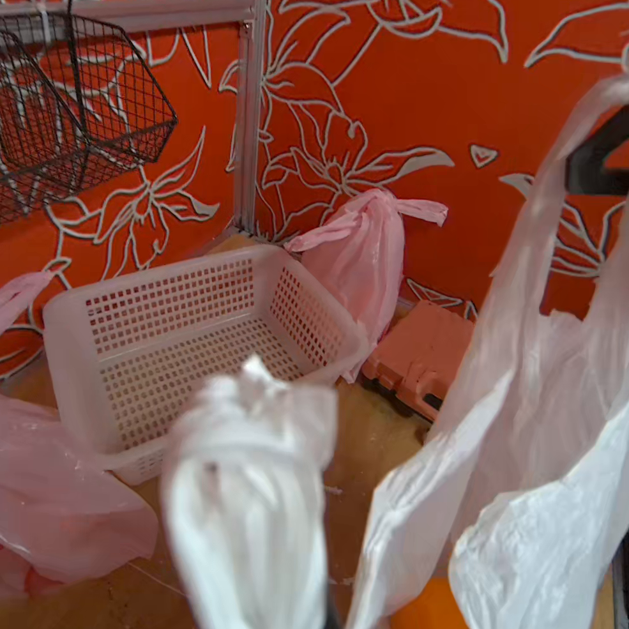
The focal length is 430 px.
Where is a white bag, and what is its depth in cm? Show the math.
Pixel: (262, 516)
Edges: (164, 516), (322, 524)
Size in the image = sqrt((322 - 164)^2 + (524 - 516)^2) = 158 px
Physical size: about 3.0 cm
Distance = focal length * physical size / size in the image = 430 * 3.0 / 158 = 8.2 cm
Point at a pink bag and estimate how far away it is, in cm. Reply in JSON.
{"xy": [352, 250], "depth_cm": 60.0}
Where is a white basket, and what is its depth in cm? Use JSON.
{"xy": [152, 330], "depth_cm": 62.6}
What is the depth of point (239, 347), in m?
0.651
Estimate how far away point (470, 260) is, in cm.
77.1
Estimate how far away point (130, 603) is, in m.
0.393
